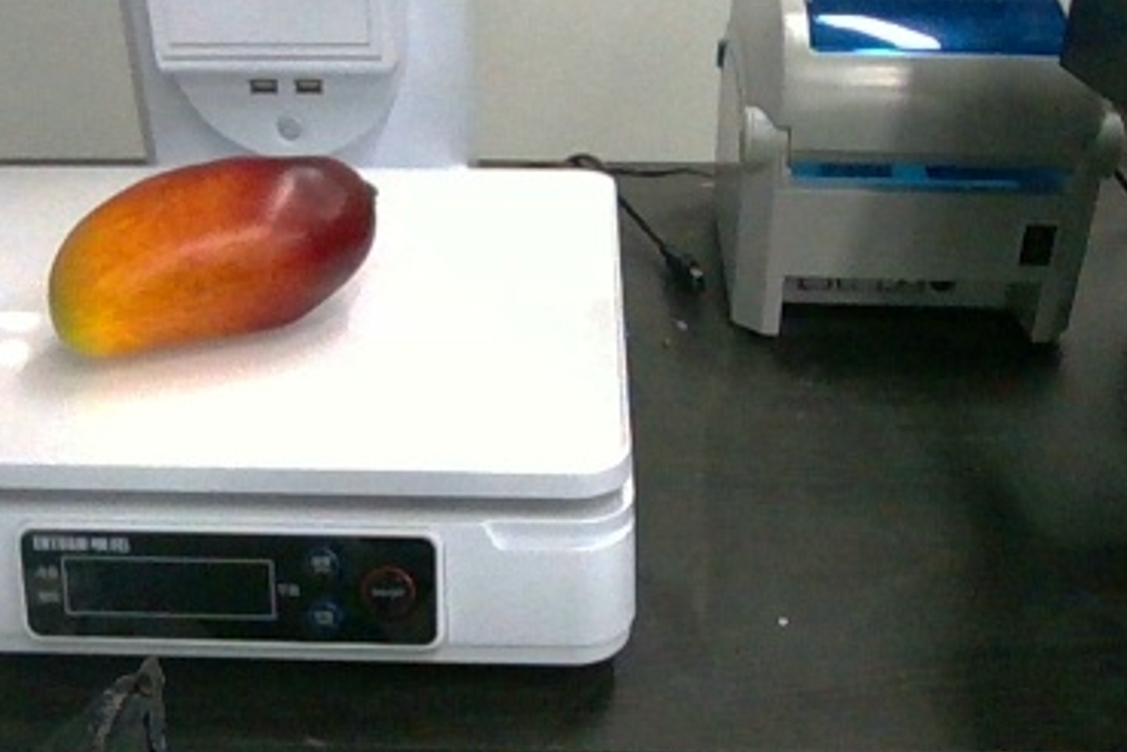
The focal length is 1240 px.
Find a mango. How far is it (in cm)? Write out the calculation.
Location: (221, 249)
Endpoints: (50, 280), (375, 221)
Size in the image = √((375 - 50)² + (280 - 221)²) = 330 px
True size ≈ 11.3 cm
Depth = focal length × true size / size in the image = 1240 × 11.3 / 330 = 42.5 cm
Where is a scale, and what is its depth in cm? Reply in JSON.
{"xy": [276, 493], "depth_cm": 37.5}
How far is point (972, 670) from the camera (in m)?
0.422
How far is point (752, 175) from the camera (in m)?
0.614
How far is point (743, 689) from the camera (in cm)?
41.5
